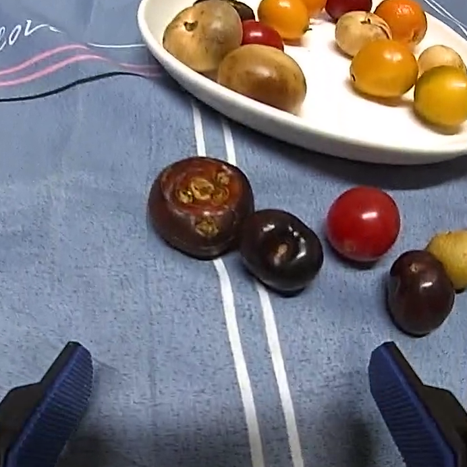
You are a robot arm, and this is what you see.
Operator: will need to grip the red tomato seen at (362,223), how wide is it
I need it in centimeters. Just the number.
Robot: 3.2
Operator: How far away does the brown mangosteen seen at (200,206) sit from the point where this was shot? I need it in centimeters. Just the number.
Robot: 15.2
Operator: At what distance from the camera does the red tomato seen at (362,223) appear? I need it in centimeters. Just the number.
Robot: 15.3
